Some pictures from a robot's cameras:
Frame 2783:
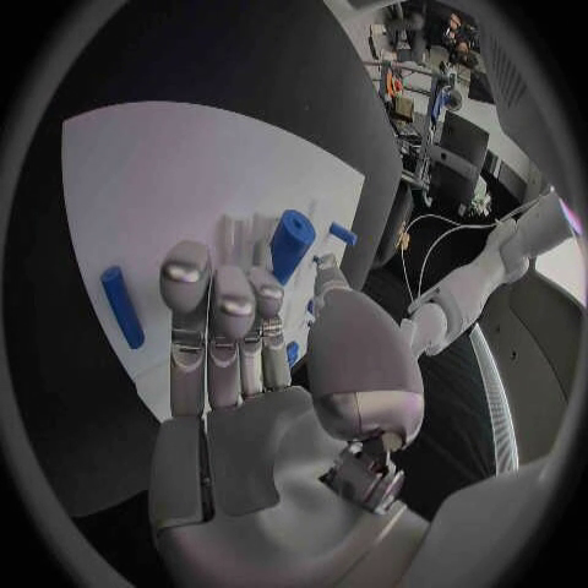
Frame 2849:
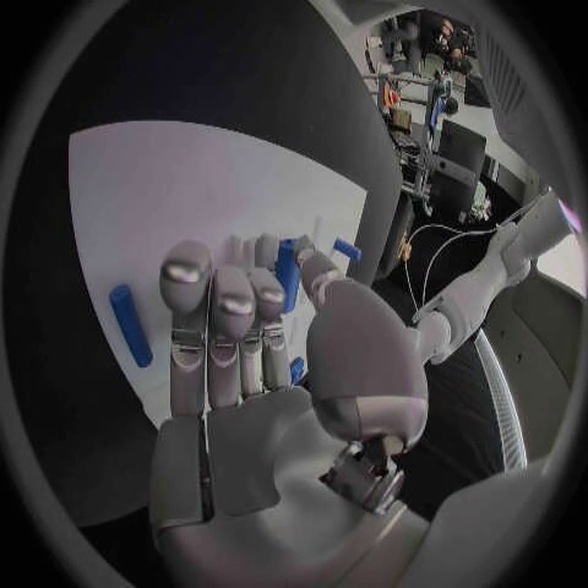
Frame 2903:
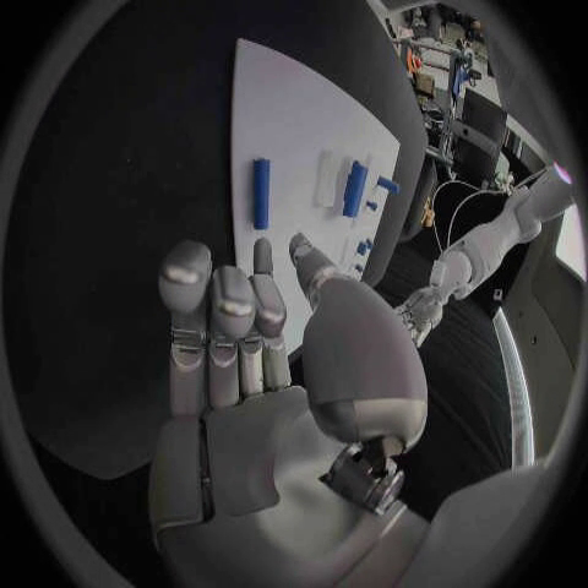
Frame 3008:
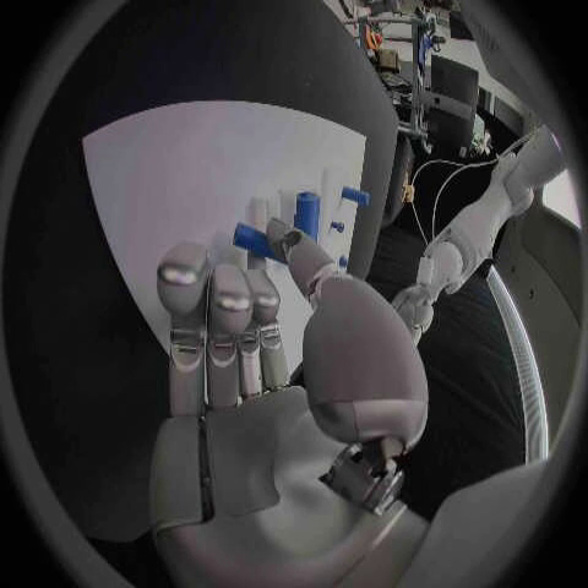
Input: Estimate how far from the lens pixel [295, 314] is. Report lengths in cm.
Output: 26.5
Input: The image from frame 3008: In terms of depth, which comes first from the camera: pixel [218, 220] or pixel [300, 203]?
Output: pixel [218, 220]
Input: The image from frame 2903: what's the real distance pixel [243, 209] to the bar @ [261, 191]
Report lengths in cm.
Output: 2.3
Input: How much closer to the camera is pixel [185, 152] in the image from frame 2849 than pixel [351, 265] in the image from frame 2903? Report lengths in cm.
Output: 28.0
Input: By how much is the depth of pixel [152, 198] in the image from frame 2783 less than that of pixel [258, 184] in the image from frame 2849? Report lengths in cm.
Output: 4.6
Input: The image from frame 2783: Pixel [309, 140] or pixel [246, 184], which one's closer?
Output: pixel [246, 184]
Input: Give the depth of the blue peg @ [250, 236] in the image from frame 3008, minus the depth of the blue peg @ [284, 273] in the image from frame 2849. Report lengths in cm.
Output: -3.0
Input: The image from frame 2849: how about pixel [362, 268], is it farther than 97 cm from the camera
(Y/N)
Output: N.
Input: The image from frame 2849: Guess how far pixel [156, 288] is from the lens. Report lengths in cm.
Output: 9.3
